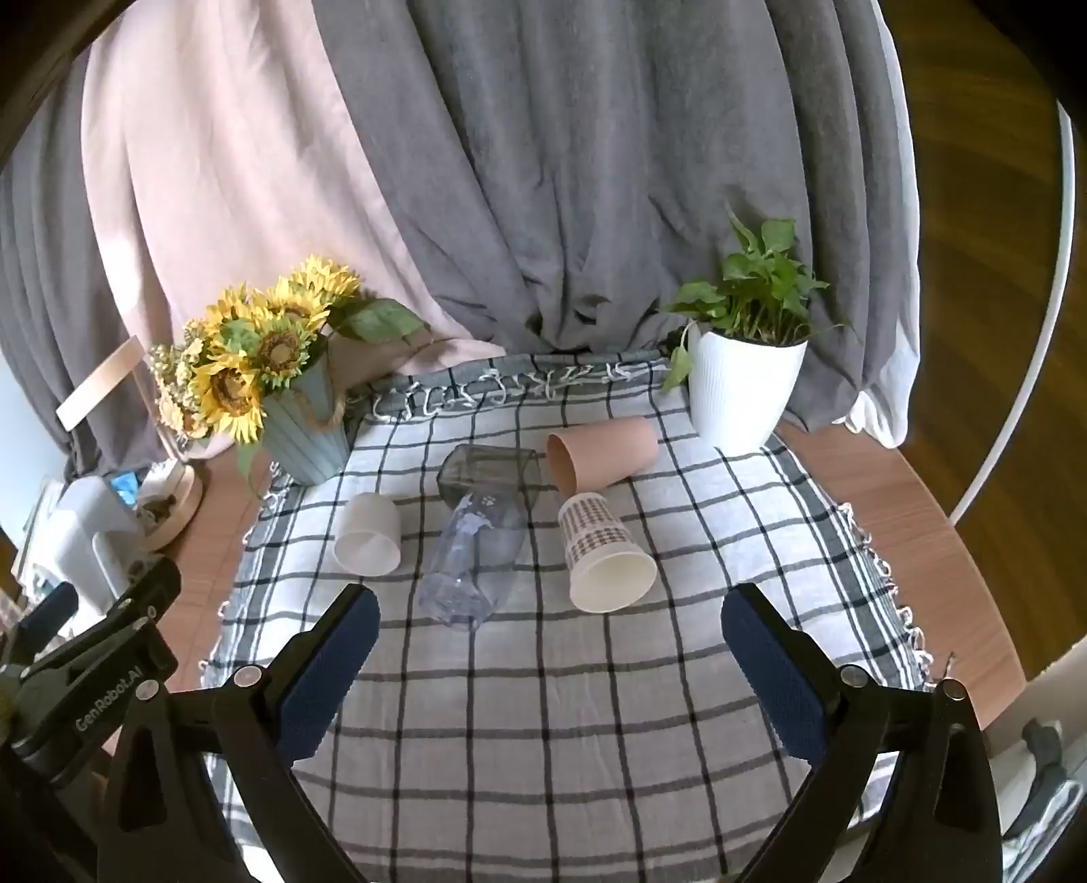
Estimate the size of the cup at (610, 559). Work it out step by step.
True size ≈ 10.3 cm
Edges: (600, 495), (618, 608)
Apparent size = √((618 − 600)² + (608 − 495)²) = 114 px
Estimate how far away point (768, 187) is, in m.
0.349
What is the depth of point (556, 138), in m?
0.388
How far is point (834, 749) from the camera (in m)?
0.044
